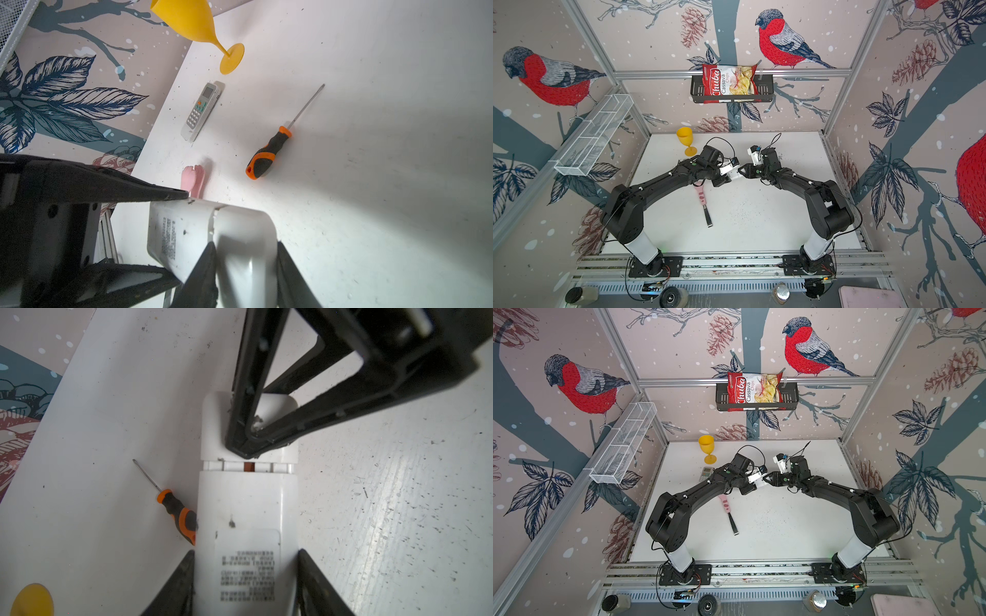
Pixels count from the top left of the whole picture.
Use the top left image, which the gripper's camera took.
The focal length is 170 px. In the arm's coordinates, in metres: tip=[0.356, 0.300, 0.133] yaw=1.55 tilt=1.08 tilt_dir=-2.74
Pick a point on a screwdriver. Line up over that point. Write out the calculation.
Screwdriver: at (269, 154)
Going straight down, the gripper lands at: (244, 250)
Error right in the picture ≈ -0.032 m (measured in the arm's xy plane; from this camera angle, the point appears right of the landing spot)
Error up in the picture ≈ 0.102 m
Picture right, in the arm's axes = (cos(yaw), sin(yaw)) = (cos(1.55), sin(1.55)) = (0.021, 1.000)
Picture up, in the arm's axes = (-sin(yaw), cos(yaw)) = (-1.000, 0.021)
Move = error right × picture right + error up × picture up = -0.032 × (0.021, 1.000) + 0.102 × (-1.000, 0.021) = (-0.103, -0.030) m
Goal = tip + move = (0.356, 0.300) + (-0.103, -0.030) = (0.253, 0.270) m
Length of the move = √((-0.103)² + (-0.030)²) = 0.107 m
Already lined up (within 0.02 m)? 0.107 ≥ 0.02, so no
